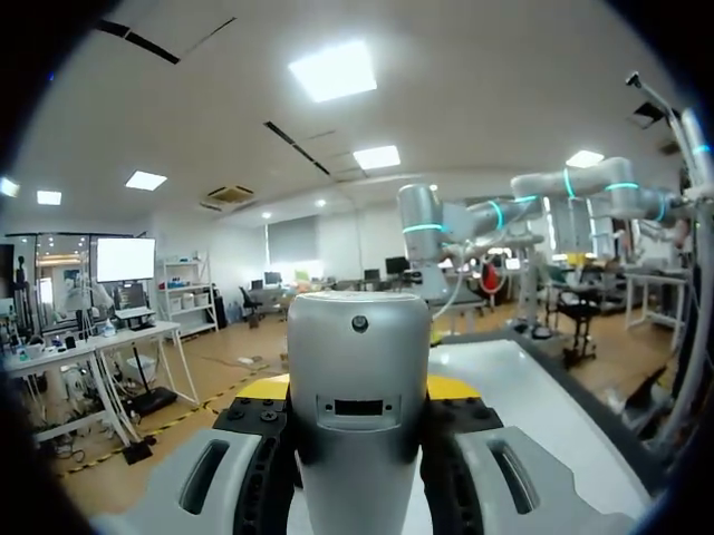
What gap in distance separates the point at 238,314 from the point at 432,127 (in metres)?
5.409

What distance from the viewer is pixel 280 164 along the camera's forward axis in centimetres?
299.5

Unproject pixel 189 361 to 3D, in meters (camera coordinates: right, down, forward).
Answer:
(-2.331, 1.161, 2.397)

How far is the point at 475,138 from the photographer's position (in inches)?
99.30

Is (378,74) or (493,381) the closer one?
(493,381)

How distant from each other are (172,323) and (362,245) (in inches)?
167.29

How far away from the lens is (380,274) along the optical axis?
17.064ft

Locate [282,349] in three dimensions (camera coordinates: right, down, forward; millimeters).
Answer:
(-1123, 1045, 3098)

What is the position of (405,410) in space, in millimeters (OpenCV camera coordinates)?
(15, 46, 70)

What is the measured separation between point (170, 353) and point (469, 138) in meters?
5.297

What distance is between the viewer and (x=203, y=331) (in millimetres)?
4016

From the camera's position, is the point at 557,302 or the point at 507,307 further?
the point at 507,307

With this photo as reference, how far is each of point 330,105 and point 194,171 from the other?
214.3 centimetres

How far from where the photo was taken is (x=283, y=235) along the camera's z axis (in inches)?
215.42

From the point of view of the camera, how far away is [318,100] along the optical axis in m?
1.689

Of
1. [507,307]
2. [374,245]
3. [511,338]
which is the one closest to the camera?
[511,338]

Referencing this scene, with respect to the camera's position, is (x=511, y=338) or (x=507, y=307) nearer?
(x=511, y=338)

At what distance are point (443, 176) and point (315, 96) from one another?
9.442ft

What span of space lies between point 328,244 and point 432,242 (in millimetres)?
4925

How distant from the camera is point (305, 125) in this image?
2.157 meters

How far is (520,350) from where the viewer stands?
55.4 cm

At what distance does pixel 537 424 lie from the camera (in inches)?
9.82

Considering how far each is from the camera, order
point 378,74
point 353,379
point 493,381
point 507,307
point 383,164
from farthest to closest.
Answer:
point 507,307, point 383,164, point 378,74, point 493,381, point 353,379
